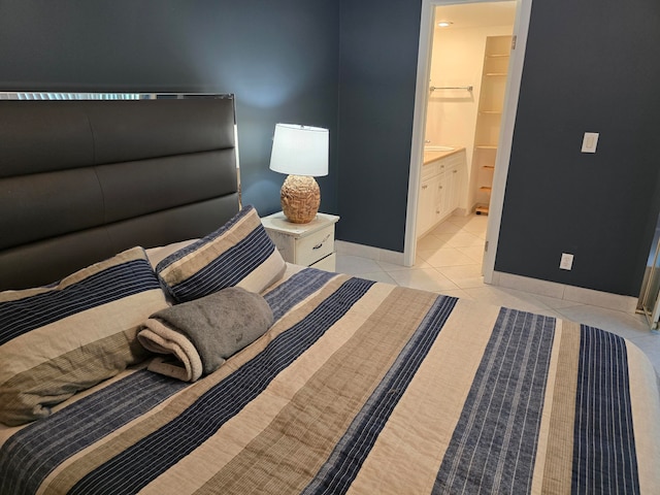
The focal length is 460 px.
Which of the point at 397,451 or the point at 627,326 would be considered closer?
the point at 397,451

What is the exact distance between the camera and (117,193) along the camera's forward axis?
1.95 m

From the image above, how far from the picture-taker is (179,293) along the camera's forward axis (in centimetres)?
180

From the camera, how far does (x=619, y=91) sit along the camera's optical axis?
2.93 meters

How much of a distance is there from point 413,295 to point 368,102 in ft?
7.32

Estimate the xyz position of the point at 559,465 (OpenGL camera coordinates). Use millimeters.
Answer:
(575, -547, -1146)

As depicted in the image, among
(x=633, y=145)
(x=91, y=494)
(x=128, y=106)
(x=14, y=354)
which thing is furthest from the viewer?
(x=633, y=145)

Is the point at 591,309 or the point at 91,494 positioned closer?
the point at 91,494

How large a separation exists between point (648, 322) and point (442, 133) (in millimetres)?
3252

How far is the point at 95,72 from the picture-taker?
1979 mm

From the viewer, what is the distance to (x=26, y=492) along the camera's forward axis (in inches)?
43.8

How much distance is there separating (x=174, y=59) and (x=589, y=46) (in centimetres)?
256

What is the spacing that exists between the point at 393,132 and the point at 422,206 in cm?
87

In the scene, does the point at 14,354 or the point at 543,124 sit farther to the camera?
the point at 543,124

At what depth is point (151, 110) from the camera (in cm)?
208

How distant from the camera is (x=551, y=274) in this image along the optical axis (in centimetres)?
346

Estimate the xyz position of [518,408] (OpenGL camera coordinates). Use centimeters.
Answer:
(56, -48, -136)

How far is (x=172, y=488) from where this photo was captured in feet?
3.50

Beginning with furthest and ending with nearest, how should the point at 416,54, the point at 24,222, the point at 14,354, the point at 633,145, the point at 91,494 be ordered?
the point at 416,54 → the point at 633,145 → the point at 24,222 → the point at 14,354 → the point at 91,494

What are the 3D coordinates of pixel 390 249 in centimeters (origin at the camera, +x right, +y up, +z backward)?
(54, -1, -409)

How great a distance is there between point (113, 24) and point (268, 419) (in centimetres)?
181

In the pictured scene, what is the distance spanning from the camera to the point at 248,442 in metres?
1.22

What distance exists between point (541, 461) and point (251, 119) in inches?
99.2
